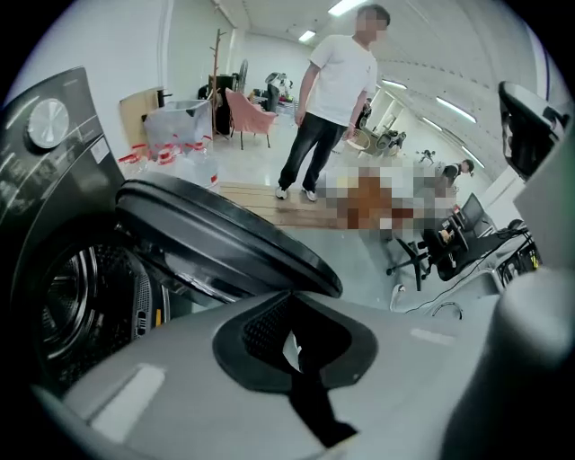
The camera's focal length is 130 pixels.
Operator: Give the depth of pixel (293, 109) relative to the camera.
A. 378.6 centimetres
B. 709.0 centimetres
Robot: A. 378.6 centimetres
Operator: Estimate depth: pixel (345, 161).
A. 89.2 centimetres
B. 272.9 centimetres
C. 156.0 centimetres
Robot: B. 272.9 centimetres
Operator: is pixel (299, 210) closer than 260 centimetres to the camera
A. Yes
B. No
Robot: A. Yes
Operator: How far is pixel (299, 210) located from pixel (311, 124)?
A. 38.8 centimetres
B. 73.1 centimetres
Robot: B. 73.1 centimetres
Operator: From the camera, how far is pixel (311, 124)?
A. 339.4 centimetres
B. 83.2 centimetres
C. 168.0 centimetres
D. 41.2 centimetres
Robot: B. 83.2 centimetres
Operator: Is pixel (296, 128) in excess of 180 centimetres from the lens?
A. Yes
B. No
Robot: A. Yes
